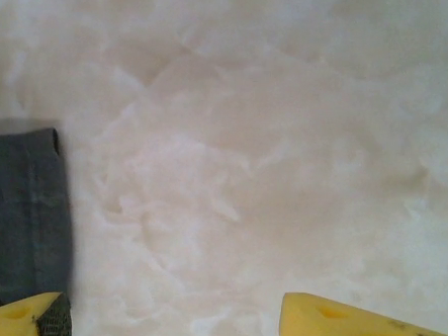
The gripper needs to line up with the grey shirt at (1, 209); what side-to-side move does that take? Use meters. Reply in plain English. The lateral move that lines the hand up with the grey shirt at (1, 209) is 0.105 m left.
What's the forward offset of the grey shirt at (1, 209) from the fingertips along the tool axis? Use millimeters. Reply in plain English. The axial distance from the jaws to the grey shirt at (1, 209) is 138 mm.
